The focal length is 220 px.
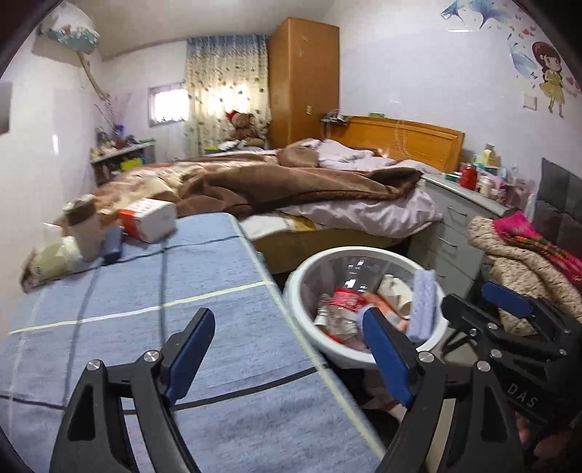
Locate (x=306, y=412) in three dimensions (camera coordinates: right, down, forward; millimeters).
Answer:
(17, 149, 167)

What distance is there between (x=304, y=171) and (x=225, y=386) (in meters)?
0.747

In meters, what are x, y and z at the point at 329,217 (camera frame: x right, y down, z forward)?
(0.142, -0.116, 0.752)

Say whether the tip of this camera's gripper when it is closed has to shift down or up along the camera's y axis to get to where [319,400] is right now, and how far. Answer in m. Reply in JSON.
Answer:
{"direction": "down", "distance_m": 0.107}

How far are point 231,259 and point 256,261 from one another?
0.043m

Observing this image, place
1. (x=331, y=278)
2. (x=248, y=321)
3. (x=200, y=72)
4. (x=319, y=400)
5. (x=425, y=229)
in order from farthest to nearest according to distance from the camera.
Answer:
(x=200, y=72), (x=425, y=229), (x=331, y=278), (x=248, y=321), (x=319, y=400)

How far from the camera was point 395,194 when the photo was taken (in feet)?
2.682

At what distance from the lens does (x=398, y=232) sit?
2.589ft

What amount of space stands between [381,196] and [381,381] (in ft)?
2.399

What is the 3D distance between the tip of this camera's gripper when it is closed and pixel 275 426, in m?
0.125

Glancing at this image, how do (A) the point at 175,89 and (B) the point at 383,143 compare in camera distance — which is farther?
(A) the point at 175,89

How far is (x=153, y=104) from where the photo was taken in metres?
1.883

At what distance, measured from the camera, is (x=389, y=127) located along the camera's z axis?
4.233 feet

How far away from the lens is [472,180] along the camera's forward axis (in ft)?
2.057

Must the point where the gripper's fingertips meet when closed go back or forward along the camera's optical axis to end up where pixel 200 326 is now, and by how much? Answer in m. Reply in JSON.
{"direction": "back", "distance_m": 0.035}

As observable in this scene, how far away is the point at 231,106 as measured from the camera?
2217mm

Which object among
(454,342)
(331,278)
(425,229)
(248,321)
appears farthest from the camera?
(425,229)

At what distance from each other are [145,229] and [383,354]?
47.2 cm

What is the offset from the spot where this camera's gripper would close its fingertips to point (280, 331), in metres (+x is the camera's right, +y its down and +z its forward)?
(-0.008, 0.060, 0.122)

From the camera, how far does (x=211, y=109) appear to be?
2142 millimetres

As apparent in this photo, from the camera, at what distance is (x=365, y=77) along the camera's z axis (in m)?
1.425

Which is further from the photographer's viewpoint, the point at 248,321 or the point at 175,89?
the point at 175,89

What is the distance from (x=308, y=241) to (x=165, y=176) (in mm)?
903

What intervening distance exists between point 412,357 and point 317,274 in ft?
1.008

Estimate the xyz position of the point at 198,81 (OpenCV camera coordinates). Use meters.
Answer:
(-1.038, -1.959, 1.886)

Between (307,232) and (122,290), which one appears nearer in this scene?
(122,290)

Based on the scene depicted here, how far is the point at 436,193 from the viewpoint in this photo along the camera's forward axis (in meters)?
0.739
